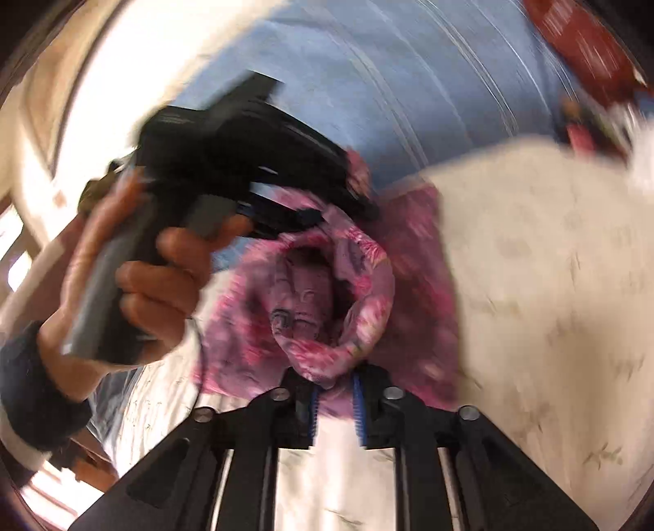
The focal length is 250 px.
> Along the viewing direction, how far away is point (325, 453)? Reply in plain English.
The distance between the lens and point (325, 453) is 13.8 cm.
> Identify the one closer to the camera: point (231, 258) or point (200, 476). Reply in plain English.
Weighing point (231, 258) against point (200, 476) for camera distance, the nearer is point (200, 476).
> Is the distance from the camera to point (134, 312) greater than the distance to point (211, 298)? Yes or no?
No.
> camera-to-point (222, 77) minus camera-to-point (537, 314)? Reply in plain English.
In this image, point (222, 77) is behind point (537, 314) by roughly 20.0 cm.
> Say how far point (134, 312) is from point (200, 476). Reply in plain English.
Taking depth into account, point (134, 312) and point (200, 476) are 8.0 cm apart.
